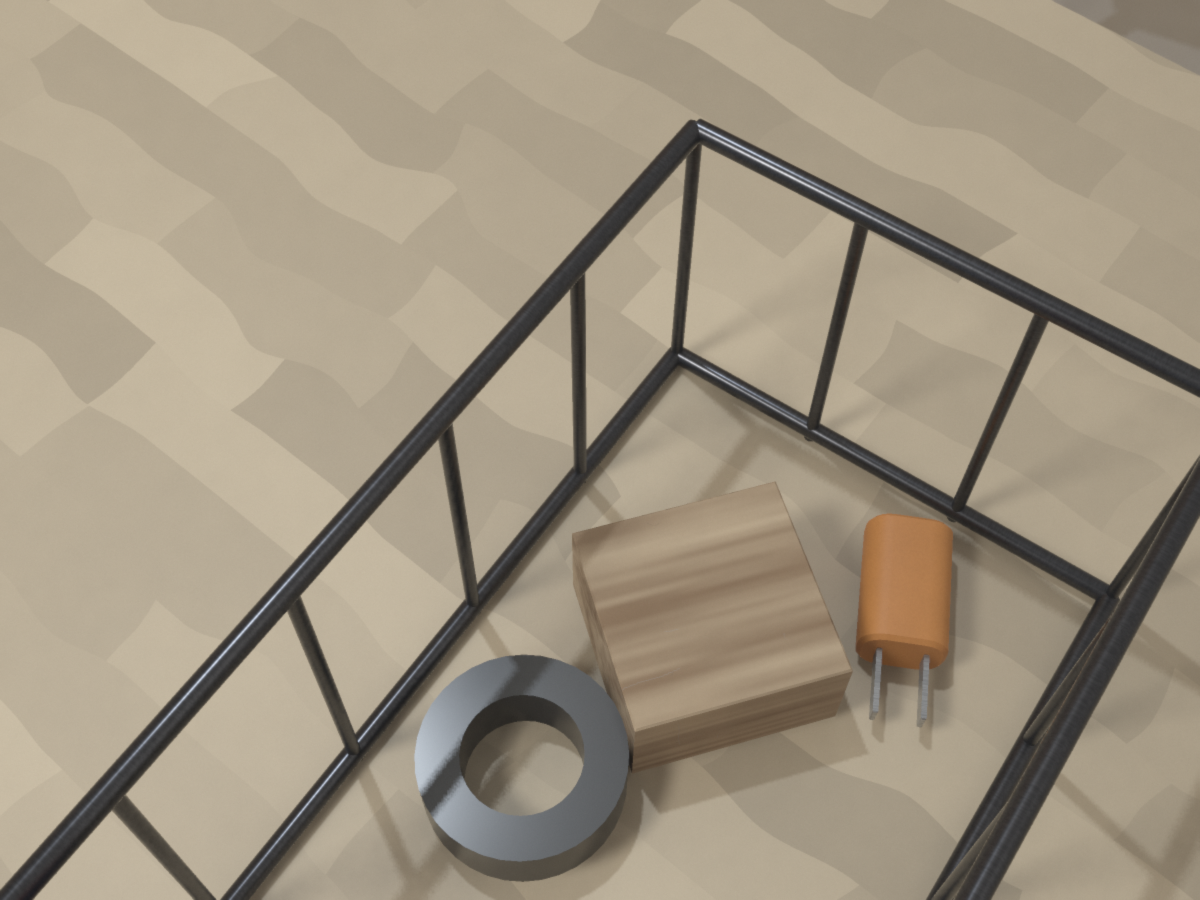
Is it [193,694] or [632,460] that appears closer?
[193,694]

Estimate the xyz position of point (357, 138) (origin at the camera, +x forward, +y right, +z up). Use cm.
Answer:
(50.7, -8.4, 10.8)

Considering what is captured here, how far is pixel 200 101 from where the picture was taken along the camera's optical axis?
20.29 inches

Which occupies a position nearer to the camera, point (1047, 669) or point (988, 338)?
point (1047, 669)

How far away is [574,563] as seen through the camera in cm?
40.2

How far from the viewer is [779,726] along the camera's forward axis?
1.284 ft

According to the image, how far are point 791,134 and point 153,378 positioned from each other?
0.754 feet

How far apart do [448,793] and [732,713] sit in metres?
0.074

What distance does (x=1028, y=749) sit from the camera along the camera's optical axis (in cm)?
38.7

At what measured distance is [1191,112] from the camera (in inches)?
20.27

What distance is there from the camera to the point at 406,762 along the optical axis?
0.391m

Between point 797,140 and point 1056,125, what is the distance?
91mm

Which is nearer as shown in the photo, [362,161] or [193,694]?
[193,694]

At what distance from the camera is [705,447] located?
443 millimetres

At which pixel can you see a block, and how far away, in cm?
(708, 625), 37.6 cm

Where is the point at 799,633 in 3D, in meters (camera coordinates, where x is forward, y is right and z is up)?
(0.375, 0.051, -0.047)

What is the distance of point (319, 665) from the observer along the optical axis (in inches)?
13.15

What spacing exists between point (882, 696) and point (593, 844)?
3.58 inches
